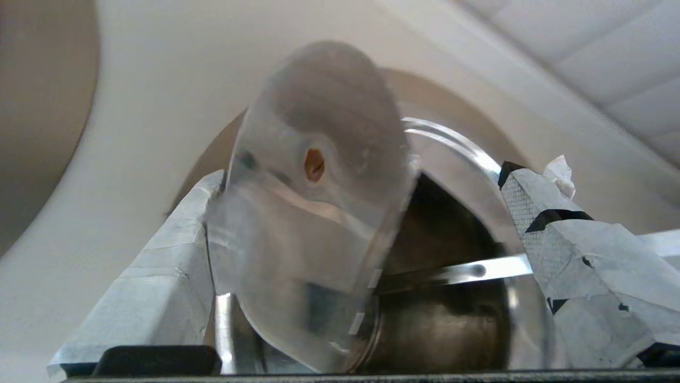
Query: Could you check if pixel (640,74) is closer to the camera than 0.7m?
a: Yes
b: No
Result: a: Yes
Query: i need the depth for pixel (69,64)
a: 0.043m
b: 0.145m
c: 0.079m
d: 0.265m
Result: b: 0.145m
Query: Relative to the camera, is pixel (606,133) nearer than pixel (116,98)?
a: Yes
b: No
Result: b: No
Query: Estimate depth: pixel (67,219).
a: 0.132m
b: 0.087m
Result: a: 0.132m
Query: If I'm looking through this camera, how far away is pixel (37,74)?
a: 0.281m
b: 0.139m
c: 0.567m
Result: b: 0.139m
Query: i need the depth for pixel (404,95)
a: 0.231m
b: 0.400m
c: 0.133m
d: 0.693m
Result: a: 0.231m
